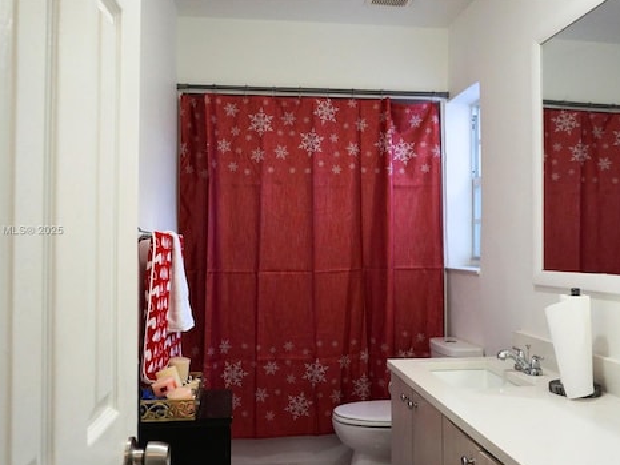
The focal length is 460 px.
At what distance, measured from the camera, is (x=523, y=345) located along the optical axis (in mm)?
1802

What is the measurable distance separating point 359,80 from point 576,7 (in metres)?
1.28

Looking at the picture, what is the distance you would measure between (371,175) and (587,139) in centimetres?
118

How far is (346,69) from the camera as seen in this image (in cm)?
266

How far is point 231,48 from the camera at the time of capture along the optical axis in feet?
8.49

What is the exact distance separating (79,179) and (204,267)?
190cm

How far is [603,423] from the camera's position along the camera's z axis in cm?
116

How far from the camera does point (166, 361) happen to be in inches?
65.6

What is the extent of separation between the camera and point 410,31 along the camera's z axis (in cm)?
268

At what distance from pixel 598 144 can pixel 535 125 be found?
0.86ft

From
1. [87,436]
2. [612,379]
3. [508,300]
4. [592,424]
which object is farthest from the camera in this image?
[508,300]

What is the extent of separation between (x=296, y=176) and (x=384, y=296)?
83cm

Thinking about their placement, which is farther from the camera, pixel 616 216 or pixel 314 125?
pixel 314 125

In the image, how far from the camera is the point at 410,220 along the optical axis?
8.55 feet

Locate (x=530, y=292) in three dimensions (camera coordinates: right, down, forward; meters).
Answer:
(0.88, 0.24, 1.82)

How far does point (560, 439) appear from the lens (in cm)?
106

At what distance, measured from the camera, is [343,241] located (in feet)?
8.39

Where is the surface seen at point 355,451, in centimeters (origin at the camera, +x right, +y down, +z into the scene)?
(22, 105, 221)

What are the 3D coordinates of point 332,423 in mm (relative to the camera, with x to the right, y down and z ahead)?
(119, 999, 2407)

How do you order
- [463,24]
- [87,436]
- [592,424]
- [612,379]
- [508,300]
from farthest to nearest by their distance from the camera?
[463,24] → [508,300] → [612,379] → [592,424] → [87,436]

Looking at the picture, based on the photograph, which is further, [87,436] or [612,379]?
[612,379]

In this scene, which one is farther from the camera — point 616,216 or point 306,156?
point 306,156

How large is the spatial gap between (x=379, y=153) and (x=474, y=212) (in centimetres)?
64
